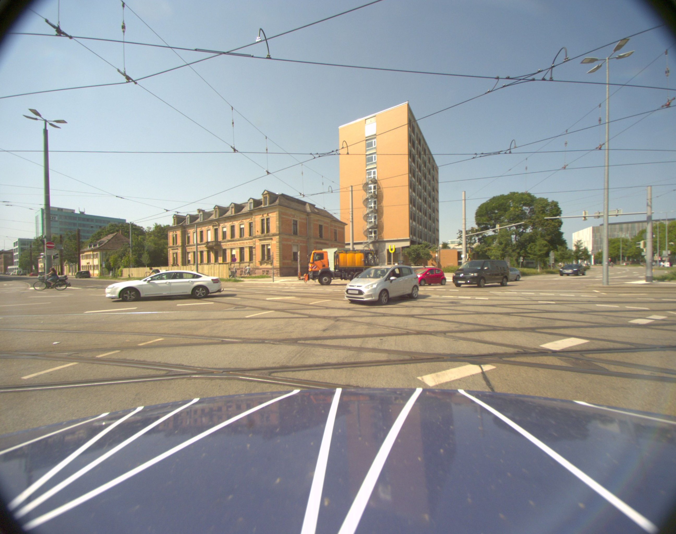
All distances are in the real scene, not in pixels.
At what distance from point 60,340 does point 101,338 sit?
93cm

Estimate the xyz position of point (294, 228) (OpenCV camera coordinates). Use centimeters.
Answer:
(-737, -674, 3922)

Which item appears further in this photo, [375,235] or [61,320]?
[375,235]

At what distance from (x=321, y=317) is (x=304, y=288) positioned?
9.99m

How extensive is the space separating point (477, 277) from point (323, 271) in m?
11.4

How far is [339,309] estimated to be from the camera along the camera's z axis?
909cm

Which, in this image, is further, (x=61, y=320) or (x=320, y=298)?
(x=320, y=298)

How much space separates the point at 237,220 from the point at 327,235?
16.4 metres

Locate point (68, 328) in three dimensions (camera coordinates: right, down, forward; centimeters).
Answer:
(-785, 171, 689)

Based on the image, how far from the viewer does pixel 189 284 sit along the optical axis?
11.7 meters

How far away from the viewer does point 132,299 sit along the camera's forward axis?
10.8 meters

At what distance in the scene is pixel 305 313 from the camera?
328 inches

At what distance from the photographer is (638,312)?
7459mm

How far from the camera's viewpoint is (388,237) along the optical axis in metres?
55.8

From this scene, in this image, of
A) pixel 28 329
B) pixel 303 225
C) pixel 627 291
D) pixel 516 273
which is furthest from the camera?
pixel 303 225

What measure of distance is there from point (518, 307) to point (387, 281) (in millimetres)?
4708

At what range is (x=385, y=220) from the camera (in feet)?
184

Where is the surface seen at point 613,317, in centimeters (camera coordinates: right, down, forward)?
(784, 138, 679)

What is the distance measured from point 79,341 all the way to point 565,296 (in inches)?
691

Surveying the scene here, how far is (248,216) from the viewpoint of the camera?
4067cm

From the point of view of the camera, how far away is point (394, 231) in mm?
55025

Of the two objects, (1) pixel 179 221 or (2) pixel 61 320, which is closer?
(2) pixel 61 320

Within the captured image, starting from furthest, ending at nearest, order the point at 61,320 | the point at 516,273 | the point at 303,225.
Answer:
the point at 303,225, the point at 516,273, the point at 61,320
